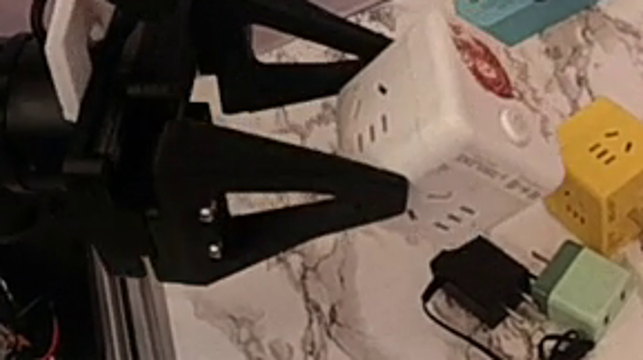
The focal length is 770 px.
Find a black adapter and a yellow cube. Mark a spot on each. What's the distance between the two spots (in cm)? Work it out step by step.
Black adapter: at (477, 272), depth ≈ 42.4 cm
Yellow cube: at (619, 165), depth ≈ 39.1 cm
Offset across the image ≈ 9.5 cm
Depth offset = 42.4 - 39.1 = 3.3 cm
Straight-line distance = √(offset across the image² + depth offset²) = √(9.5² + 3.3²) = 10.1 cm
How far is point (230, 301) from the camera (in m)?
0.506
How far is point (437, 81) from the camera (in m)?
0.230
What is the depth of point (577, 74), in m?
0.519
